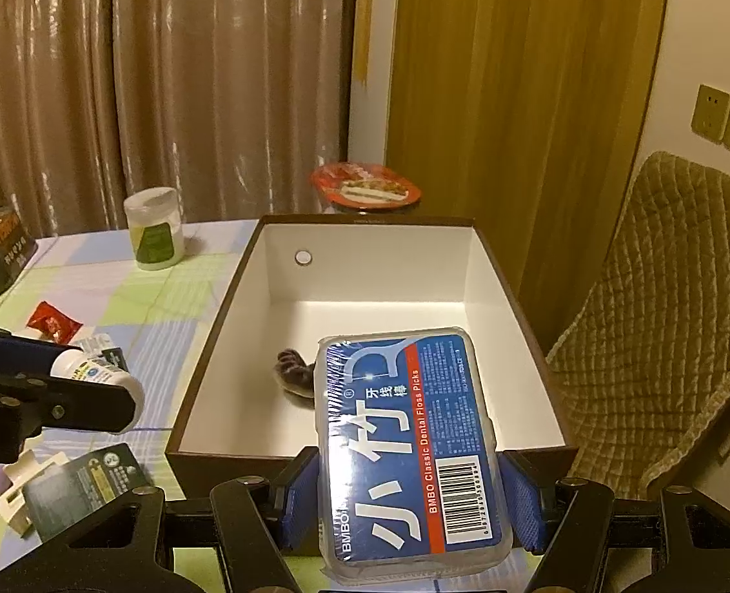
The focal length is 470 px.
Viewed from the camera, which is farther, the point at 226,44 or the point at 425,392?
the point at 226,44

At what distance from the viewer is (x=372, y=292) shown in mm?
581

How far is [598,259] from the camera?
95.9 centimetres

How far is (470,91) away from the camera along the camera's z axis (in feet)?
2.451

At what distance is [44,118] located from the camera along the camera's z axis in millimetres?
1348

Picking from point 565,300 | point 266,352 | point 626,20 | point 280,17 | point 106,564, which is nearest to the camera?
point 106,564

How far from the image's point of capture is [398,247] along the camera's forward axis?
21.60 inches

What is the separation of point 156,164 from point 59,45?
597mm

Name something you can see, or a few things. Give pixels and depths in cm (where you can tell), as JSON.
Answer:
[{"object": "floss pick box", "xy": [411, 447], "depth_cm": 12.5}, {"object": "bottle", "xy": [91, 372]}]

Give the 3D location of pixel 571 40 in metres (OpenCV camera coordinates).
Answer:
(0.343, -0.458, 0.702)

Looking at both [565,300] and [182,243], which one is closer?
[182,243]

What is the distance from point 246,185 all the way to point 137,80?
557mm

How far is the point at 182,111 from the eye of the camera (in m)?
1.475

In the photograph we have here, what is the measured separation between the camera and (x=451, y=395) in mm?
134

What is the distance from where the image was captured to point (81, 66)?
129.7 centimetres

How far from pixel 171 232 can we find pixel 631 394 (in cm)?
78.7

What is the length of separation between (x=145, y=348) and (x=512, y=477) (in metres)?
0.497

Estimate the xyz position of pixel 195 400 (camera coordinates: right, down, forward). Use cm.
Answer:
(-11.2, 6.6, 29.8)
